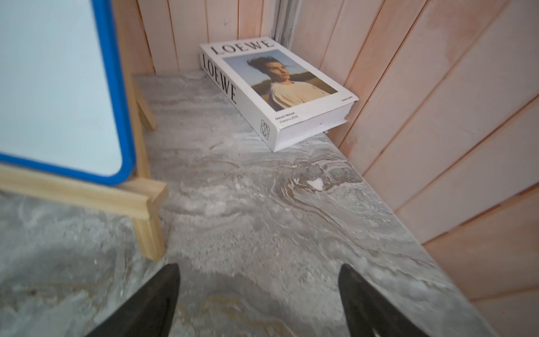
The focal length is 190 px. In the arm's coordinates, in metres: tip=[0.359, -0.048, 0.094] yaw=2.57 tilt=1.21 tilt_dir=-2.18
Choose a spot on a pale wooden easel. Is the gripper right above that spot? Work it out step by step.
Pale wooden easel: pixel (133, 199)
Going straight down, the gripper lands at: (250, 305)
Offset right in the image ~ -0.073 m
Offset up in the image ~ 0.033 m
Image right, in the arm's axes = (cos(yaw), sin(yaw)) = (cos(2.57), sin(2.57)) = (-0.841, 0.541)
Image up, in the arm's axes = (-sin(yaw), cos(yaw)) = (-0.541, -0.841)
Move = offset right * image right + offset up * image up = -0.073 * (-0.841, 0.541) + 0.033 * (-0.541, -0.841) = (0.044, -0.067) m
Goal = tip + move = (0.359, -0.048) + (0.044, -0.067) = (0.403, -0.115) m
Distance to move = sqrt(0.044**2 + (-0.067)**2) = 0.080 m
Lined up (within 0.02 m)? 0.080 >= 0.02, so no
